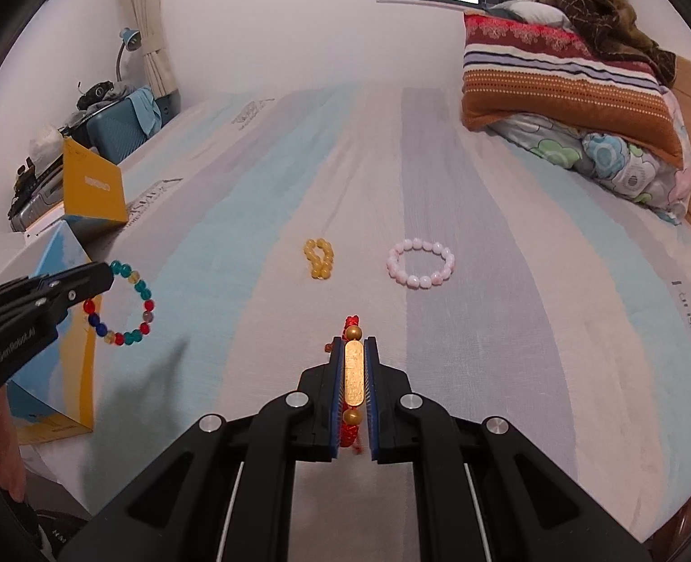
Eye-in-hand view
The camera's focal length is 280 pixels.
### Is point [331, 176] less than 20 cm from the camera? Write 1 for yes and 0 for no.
0

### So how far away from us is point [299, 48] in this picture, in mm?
Close to 804 mm.

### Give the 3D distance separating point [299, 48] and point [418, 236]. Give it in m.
Looks like 1.030 m.

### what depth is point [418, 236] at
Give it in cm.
That's 31.5 cm.

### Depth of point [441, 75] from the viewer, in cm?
Maybe 81.6 cm.

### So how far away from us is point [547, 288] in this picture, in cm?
About 24.6 cm from the camera.

